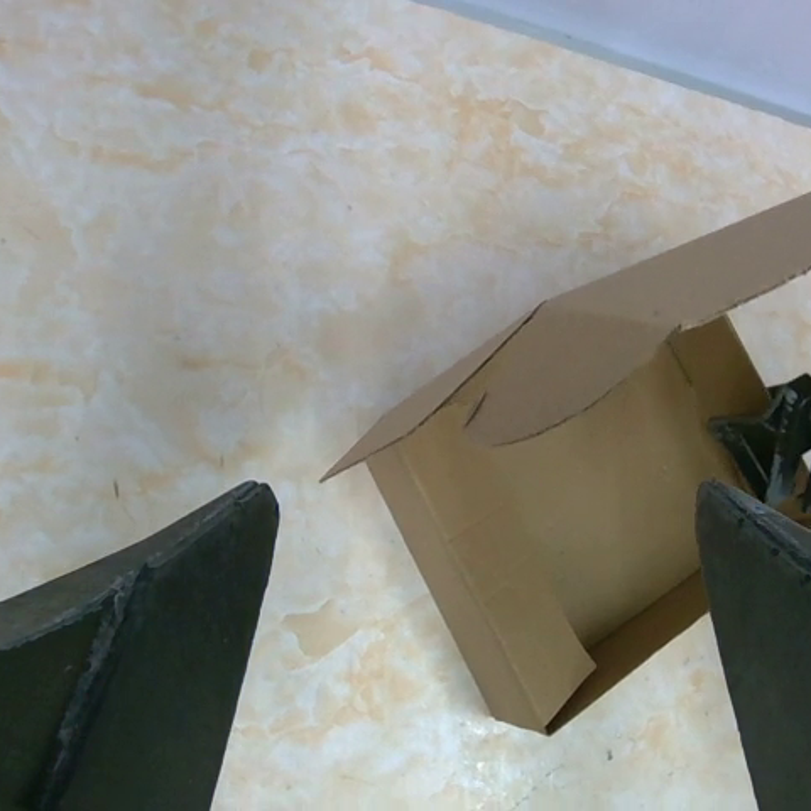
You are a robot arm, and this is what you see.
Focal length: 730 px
forward distance from fingertips along the gripper's pointing direction to the box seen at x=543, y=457 - 21.0 cm
the box L/R of the fingertips - right
